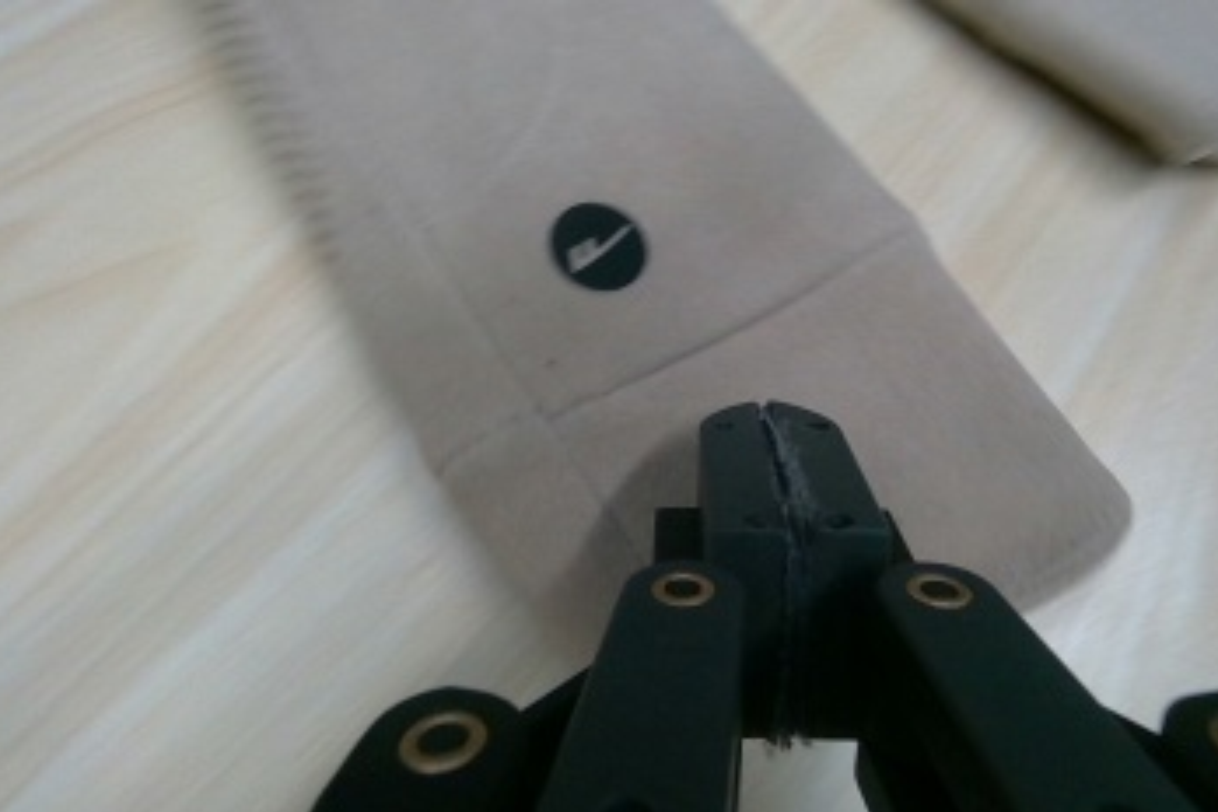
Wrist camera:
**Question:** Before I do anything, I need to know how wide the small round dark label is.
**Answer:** approximately 0.015 m

